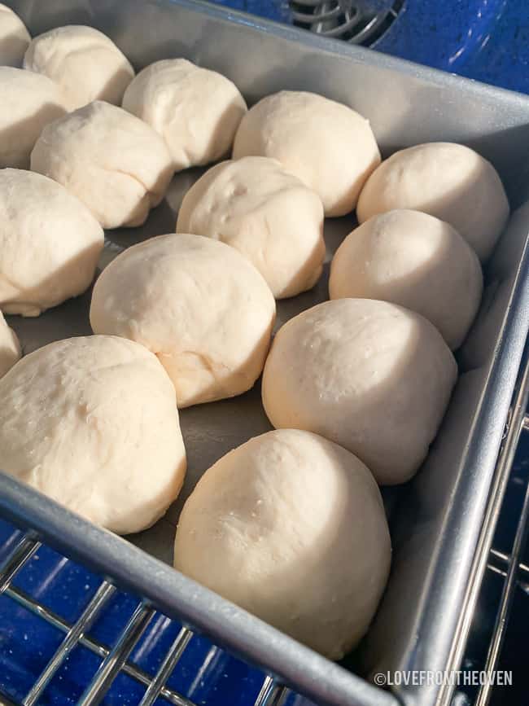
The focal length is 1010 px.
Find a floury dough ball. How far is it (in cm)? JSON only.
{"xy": [290, 537], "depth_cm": 27.2}
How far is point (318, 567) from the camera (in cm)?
27.0
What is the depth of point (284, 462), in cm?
28.5
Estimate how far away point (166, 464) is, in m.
0.299
